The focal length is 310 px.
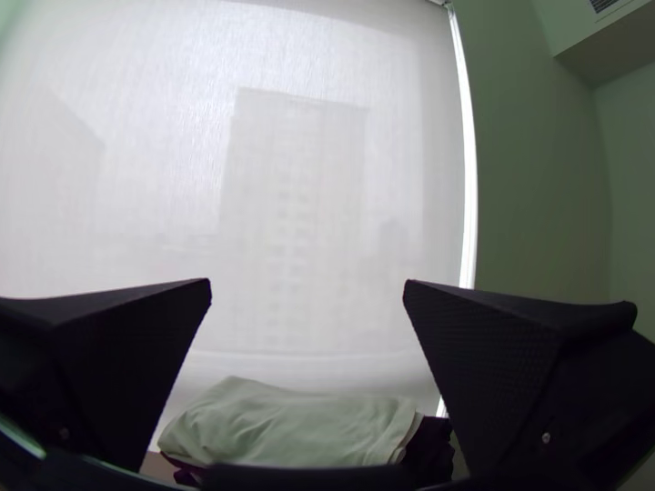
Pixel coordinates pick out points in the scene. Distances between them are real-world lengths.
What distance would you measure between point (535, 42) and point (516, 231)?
2.563 ft

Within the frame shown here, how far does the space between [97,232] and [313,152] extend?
1.548 ft

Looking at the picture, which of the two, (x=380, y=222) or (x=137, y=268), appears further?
(x=380, y=222)

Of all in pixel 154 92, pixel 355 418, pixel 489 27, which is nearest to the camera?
pixel 355 418

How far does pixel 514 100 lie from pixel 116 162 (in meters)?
1.057

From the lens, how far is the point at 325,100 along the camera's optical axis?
24.12 inches

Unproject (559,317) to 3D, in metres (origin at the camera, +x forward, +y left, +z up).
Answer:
(0.048, -0.046, -0.016)

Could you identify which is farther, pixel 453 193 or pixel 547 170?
pixel 547 170

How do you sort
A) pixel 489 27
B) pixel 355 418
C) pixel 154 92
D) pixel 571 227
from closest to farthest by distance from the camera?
pixel 355 418, pixel 154 92, pixel 489 27, pixel 571 227

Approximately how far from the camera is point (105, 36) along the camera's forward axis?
0.461 metres

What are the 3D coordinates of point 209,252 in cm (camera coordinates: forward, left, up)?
(56.1, 22.1, -1.6)

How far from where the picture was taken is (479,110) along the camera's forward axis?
70.5 centimetres

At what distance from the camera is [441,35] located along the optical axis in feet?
2.314

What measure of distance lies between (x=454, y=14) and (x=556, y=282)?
0.900 meters

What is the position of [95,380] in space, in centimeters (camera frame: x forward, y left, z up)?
(4.7, 4.7, -3.0)

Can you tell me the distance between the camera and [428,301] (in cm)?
9.3

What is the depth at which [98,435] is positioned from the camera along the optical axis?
0.146ft

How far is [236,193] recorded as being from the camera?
0.571 metres

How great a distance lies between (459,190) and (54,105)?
991 mm

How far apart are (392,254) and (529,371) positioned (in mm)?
623

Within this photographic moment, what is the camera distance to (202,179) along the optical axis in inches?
21.72

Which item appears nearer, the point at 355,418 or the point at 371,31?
the point at 355,418

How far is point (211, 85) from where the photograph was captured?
0.545m
